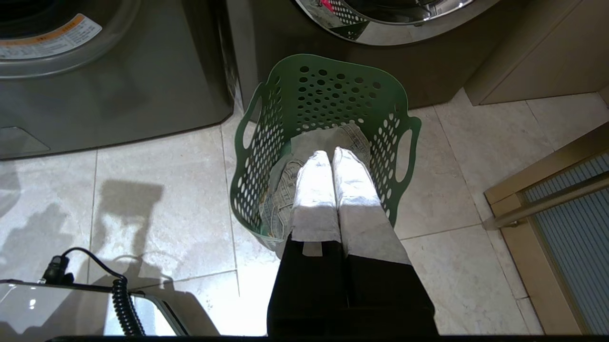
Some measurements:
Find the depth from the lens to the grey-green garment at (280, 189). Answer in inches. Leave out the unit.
26.6
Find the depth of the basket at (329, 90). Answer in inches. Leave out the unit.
27.7
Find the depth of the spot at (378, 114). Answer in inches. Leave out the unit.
28.4
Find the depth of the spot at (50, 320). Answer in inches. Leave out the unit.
18.5
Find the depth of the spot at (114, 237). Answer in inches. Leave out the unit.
30.0
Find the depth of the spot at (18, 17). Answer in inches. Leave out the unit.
21.8
